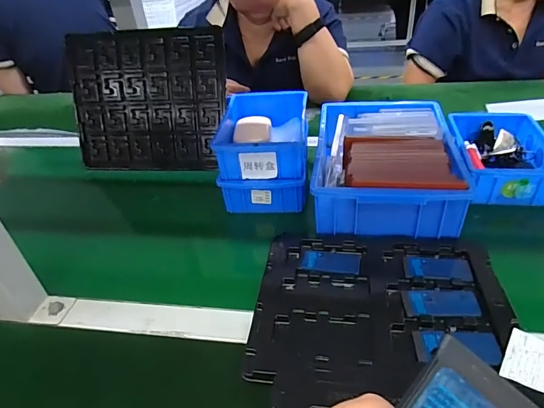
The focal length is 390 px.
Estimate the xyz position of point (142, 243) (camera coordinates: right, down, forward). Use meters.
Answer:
(-0.267, 0.082, 0.796)

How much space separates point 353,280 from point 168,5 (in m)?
1.39

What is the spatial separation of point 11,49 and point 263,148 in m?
1.10

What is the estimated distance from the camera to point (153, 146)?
2.431ft

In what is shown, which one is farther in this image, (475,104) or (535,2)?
(535,2)

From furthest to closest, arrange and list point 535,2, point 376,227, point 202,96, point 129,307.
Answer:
point 535,2, point 202,96, point 376,227, point 129,307

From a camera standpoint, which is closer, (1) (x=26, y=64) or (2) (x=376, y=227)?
(2) (x=376, y=227)

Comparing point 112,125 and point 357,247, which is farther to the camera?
point 112,125

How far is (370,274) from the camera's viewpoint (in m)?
0.47

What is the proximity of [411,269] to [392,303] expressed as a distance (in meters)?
0.06

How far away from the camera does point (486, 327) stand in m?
0.40

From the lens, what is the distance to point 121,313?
0.47m

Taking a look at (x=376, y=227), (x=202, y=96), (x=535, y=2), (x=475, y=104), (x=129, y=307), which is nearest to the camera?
(x=129, y=307)

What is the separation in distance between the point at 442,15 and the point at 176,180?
83.6 cm

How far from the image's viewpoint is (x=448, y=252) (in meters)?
0.49

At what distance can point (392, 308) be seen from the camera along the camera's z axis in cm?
42.8

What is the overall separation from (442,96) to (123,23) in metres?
0.69

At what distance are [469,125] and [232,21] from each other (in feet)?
2.06

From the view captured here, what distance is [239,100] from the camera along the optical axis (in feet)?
2.24

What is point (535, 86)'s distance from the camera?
0.87 meters

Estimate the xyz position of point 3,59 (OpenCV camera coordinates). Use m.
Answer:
(-0.832, -0.448, 1.201)

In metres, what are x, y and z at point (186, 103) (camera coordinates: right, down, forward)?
(-0.157, -0.185, 0.707)

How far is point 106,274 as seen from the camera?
0.62 metres
